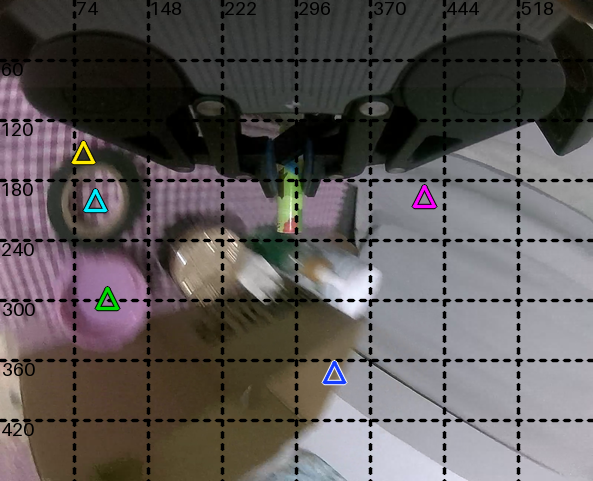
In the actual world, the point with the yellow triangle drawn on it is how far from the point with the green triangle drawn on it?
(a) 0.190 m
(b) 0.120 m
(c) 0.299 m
(b) 0.120 m
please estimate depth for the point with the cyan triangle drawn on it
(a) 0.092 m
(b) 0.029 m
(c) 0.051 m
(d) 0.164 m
(d) 0.164 m
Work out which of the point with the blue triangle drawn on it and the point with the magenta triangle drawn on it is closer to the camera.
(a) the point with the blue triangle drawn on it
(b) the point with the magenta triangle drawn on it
(a) the point with the blue triangle drawn on it
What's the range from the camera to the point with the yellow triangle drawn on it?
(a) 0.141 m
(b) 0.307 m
(a) 0.141 m
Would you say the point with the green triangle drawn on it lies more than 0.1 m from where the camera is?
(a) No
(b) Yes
(b) Yes
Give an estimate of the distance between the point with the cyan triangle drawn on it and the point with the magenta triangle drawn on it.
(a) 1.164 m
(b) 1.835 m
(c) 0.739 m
(a) 1.164 m
